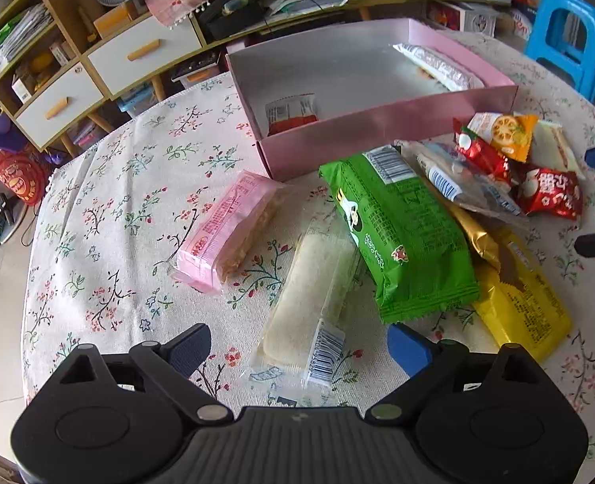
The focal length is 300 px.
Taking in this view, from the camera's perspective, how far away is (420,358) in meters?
0.094

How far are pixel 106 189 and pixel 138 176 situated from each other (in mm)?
53

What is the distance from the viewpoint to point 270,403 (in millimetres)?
148

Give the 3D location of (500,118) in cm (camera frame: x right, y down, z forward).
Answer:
(15.6, -9.8, 17.4)

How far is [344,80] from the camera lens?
296mm

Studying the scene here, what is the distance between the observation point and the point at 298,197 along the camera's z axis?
21.7cm

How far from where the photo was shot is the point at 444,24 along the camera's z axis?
102.0 cm

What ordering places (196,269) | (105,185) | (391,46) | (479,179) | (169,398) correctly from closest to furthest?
(169,398) → (479,179) → (196,269) → (105,185) → (391,46)

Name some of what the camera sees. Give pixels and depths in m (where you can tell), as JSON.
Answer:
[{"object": "green packet", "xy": [396, 234], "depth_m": 0.136}, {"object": "long silvery bar", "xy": [436, 65], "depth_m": 0.251}, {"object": "pink wafer pack", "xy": [226, 230], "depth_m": 0.180}, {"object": "small red-and-white packet", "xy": [291, 115], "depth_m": 0.249}, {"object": "blue stool", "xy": [567, 39]}, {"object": "clear wrapper", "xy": [307, 305]}]

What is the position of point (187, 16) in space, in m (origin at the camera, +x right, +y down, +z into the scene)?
(-0.354, -0.738, 0.703)

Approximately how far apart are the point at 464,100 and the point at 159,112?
353 mm

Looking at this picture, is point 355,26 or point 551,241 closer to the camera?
point 551,241

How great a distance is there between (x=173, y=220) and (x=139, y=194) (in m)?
0.066

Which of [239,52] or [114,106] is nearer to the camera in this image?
[239,52]

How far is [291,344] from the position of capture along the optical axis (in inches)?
5.65

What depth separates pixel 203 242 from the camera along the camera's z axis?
0.592 feet

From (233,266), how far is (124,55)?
39.34 inches

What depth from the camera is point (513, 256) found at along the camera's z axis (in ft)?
0.472
